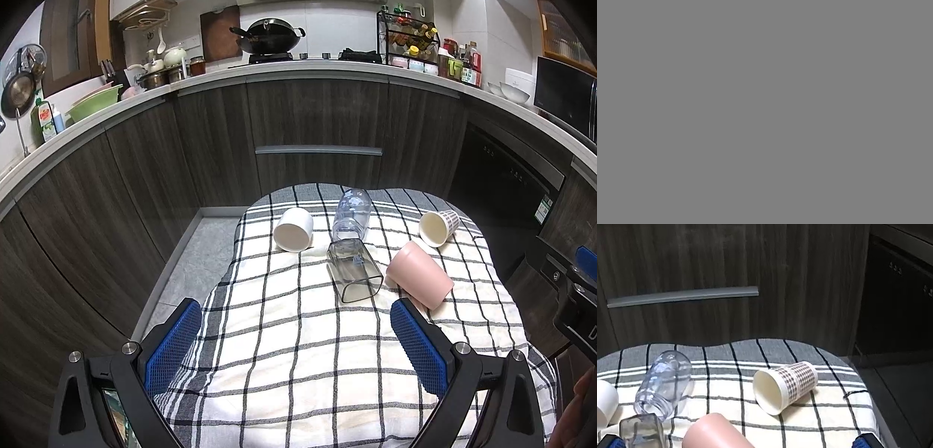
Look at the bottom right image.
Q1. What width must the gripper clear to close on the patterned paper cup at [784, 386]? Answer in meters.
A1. 0.066 meters.

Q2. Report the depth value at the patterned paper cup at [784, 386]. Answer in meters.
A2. 0.424 meters.

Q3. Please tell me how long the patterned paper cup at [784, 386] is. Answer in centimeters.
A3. 10.8 centimeters.

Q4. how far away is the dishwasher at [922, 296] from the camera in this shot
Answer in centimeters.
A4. 64.2 centimeters.

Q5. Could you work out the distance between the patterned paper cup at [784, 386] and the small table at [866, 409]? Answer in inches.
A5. 6.2 inches.

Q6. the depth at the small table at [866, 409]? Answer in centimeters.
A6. 45.1 centimeters.

